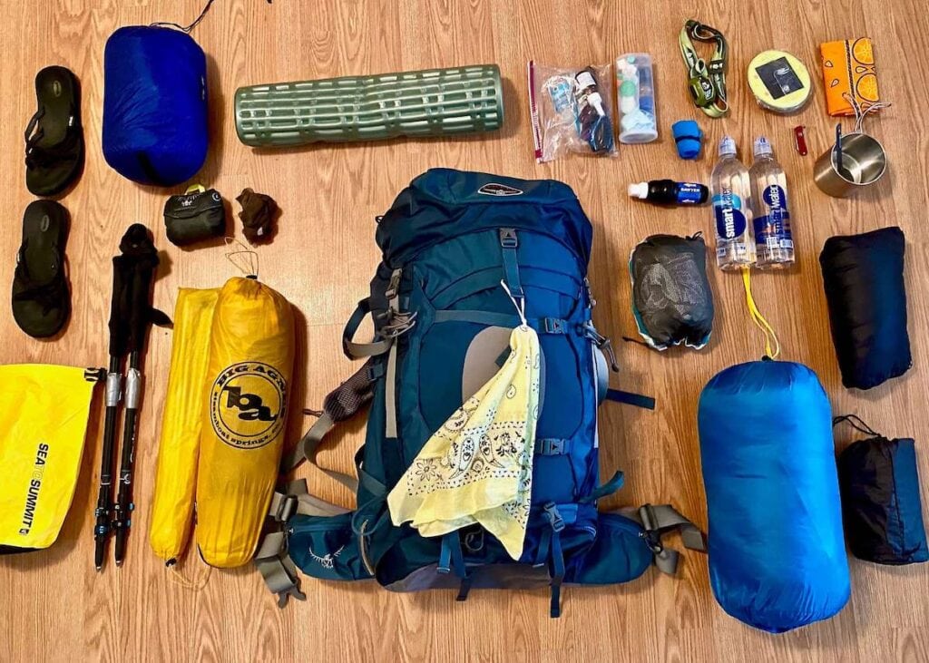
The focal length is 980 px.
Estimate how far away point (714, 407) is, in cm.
169.7
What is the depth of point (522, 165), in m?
1.926
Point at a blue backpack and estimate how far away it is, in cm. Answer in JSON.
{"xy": [441, 374], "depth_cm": 160.6}
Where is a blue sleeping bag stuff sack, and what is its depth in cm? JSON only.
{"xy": [772, 496], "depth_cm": 162.6}
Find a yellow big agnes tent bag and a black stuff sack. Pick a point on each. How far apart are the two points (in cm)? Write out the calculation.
Yellow big agnes tent bag: pixel (224, 422), depth ≈ 171.3 cm
Black stuff sack: pixel (867, 305), depth ≈ 173.6 cm
Gap across the image ≈ 115.5 cm
Depth gap = 173.6 − 171.3 = 2.3 cm
Distance = √(gap across the image² + depth gap²) = √(115.5² + 2.3²) = 115.5 cm
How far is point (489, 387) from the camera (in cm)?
154.2
